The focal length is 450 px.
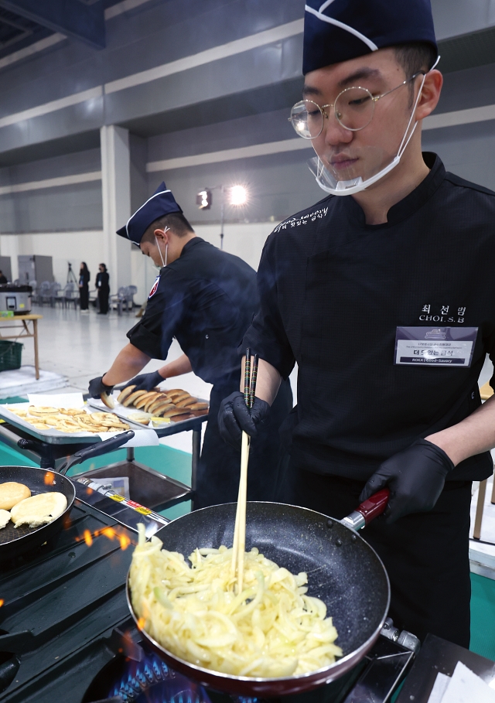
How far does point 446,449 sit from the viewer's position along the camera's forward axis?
0.93 meters

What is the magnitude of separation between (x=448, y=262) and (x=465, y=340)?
0.57 ft

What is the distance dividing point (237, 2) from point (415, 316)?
9.65 metres

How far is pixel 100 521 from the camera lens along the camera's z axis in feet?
3.44

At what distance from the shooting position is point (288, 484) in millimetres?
1340

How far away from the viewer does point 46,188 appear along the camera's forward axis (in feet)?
50.8

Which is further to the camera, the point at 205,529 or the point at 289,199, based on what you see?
the point at 289,199

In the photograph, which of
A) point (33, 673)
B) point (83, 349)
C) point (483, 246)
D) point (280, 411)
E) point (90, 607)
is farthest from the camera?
point (83, 349)

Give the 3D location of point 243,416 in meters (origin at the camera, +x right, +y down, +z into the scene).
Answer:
(-0.01, 0.15, 1.06)

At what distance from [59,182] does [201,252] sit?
1502 centimetres

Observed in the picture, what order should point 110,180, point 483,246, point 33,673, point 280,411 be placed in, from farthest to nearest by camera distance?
point 110,180 > point 280,411 > point 483,246 > point 33,673

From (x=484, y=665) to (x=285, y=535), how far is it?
1.24 feet

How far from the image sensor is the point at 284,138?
33.5 feet

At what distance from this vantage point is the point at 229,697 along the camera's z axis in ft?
2.19

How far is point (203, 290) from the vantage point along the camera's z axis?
211 centimetres

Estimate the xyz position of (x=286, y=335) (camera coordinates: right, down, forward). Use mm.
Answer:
(111, -46, 1271)

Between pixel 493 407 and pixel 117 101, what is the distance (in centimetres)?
1249

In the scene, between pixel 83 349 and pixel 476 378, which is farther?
pixel 83 349

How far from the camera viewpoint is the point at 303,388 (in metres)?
1.19

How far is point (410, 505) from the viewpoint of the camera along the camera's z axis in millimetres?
855

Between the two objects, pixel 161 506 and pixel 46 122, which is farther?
pixel 46 122

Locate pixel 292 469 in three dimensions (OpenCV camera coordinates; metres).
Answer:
(0.13, 0.34, 1.29)

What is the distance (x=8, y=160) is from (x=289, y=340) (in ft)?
59.9
